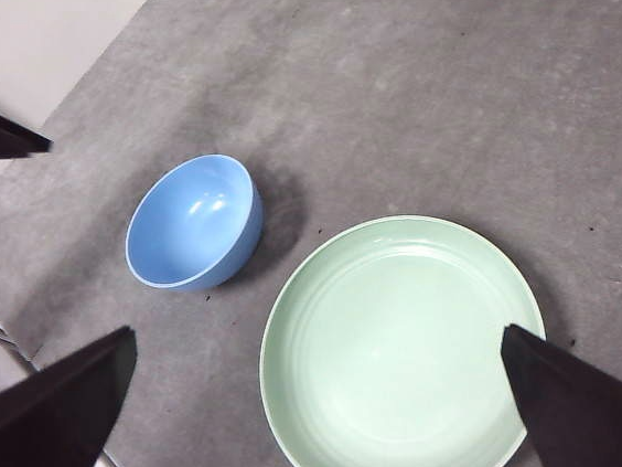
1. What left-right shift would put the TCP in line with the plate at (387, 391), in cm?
4.7 centimetres right
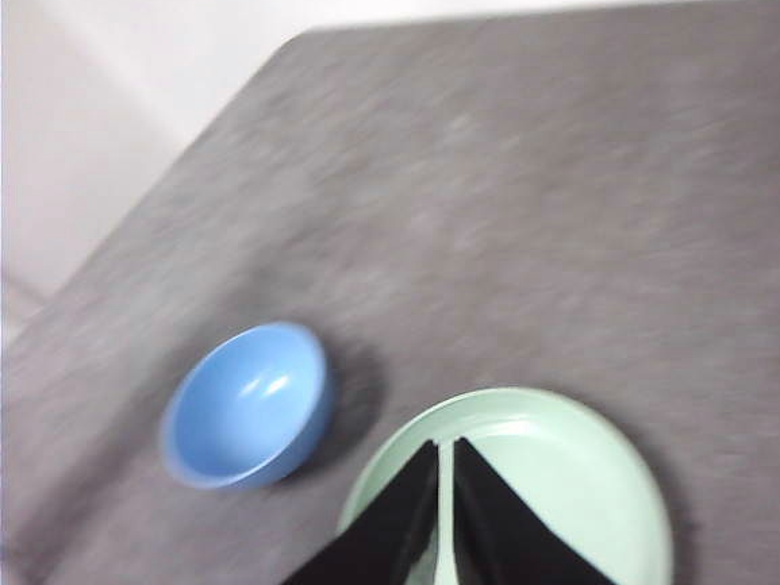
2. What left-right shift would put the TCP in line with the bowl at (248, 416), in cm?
16.3 centimetres left
